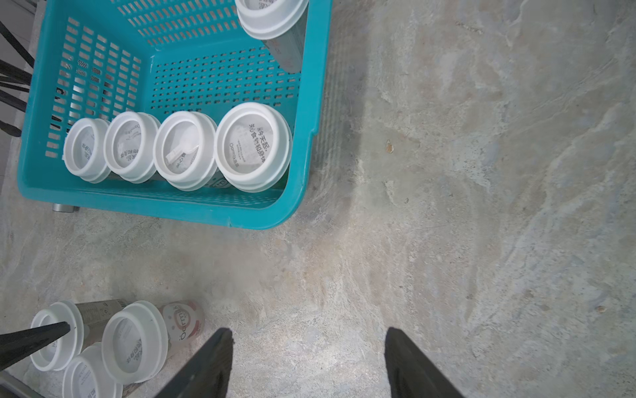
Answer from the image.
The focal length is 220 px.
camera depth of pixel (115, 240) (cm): 36
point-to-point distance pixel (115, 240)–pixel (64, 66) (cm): 23
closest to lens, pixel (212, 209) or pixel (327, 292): pixel (212, 209)
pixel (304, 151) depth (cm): 15
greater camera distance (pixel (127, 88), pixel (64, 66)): pixel (127, 88)
